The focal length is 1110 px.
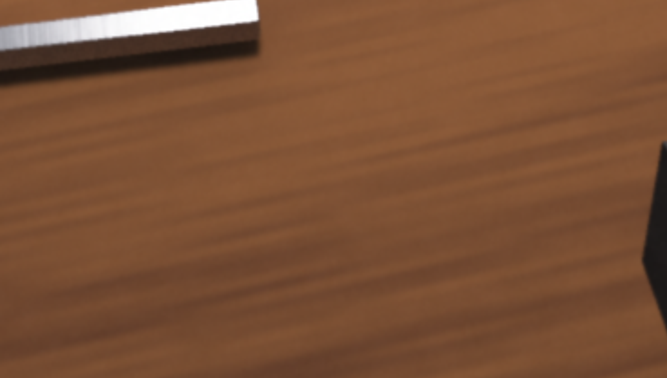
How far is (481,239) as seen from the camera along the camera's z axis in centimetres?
19.0

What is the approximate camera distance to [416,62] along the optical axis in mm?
199

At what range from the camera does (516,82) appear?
0.652 feet

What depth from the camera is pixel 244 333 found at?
0.183m

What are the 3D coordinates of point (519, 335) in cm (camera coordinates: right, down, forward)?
(3.0, 2.4, 18.5)

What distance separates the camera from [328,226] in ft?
0.619

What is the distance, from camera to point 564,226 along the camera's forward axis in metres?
0.191

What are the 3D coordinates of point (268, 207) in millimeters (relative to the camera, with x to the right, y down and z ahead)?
(-11, 3, 189)

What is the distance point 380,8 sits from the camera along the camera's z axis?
0.202m

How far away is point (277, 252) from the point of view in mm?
187

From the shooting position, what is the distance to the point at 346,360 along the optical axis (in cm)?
18.2
